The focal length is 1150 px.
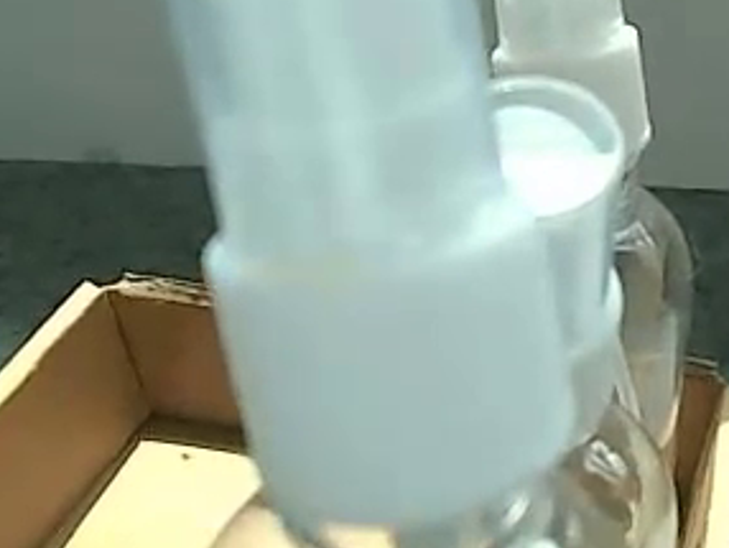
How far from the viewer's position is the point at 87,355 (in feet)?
0.884

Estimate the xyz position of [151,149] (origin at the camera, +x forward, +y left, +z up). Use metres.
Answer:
(0.406, 0.072, 0.042)

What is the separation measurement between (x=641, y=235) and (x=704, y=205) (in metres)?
0.186

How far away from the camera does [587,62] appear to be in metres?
0.168

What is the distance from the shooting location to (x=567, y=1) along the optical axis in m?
0.166

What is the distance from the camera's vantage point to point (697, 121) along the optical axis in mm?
358

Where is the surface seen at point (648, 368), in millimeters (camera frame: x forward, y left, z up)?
(194, -49, -16)

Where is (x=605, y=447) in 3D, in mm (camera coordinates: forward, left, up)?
(139, -30, -21)

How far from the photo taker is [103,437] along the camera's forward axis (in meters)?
0.276

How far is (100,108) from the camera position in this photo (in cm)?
40.2

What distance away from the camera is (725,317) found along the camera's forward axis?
1.028ft

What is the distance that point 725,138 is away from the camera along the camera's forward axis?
35.9 cm

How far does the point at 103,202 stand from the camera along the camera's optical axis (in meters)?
0.390
